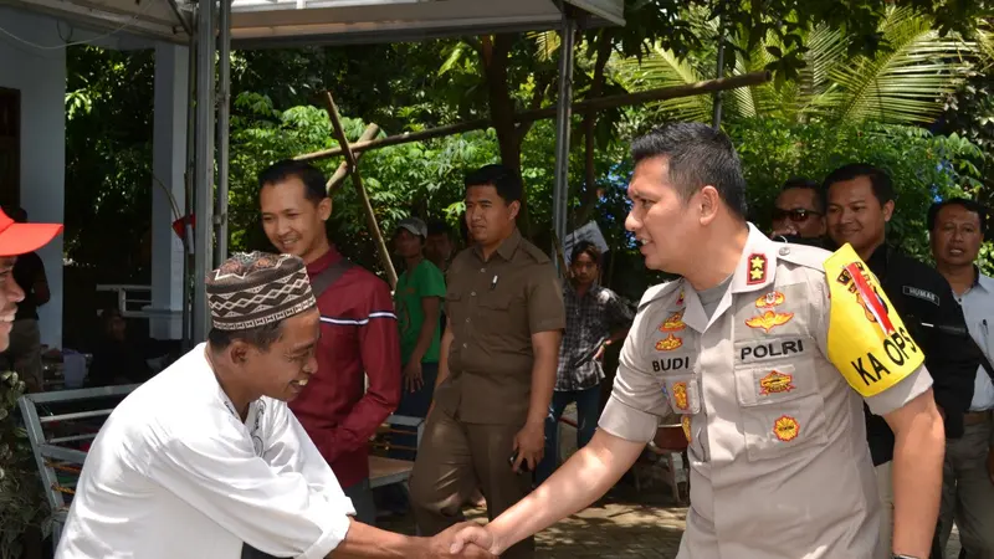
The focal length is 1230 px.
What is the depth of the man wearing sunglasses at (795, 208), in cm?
575.4
